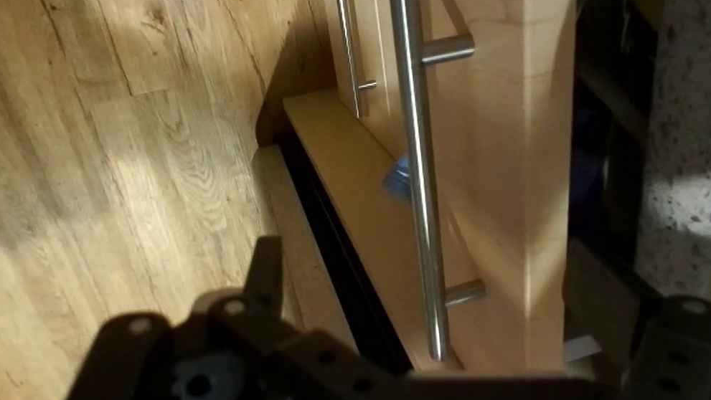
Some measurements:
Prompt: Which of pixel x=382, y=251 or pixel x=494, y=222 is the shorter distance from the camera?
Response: pixel x=494, y=222

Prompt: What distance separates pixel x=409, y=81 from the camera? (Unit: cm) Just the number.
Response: 21.5

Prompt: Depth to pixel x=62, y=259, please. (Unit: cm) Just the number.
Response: 99.8

